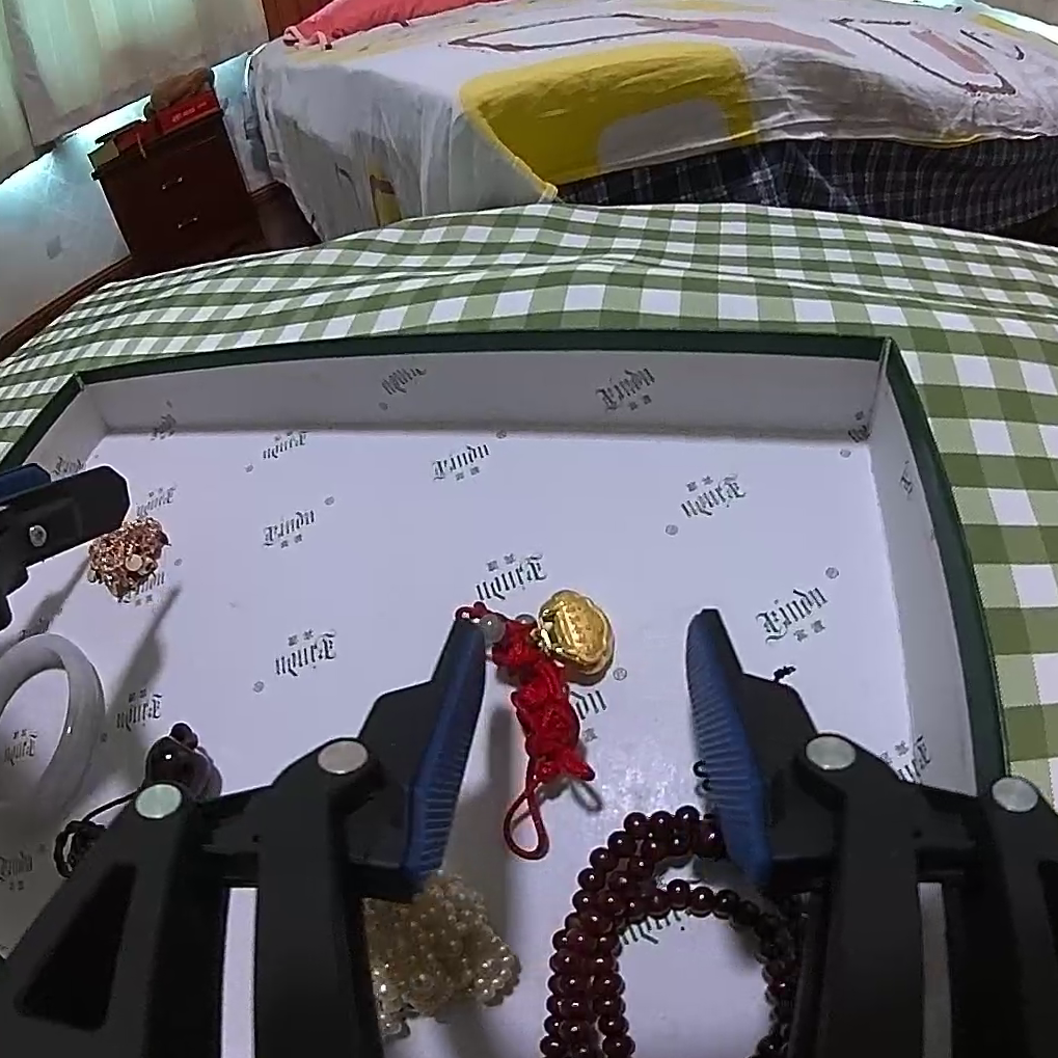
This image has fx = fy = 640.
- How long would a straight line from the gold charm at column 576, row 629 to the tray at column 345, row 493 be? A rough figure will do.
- 10 cm
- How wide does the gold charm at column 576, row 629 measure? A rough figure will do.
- 2 cm
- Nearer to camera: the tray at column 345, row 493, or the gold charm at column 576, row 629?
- The gold charm
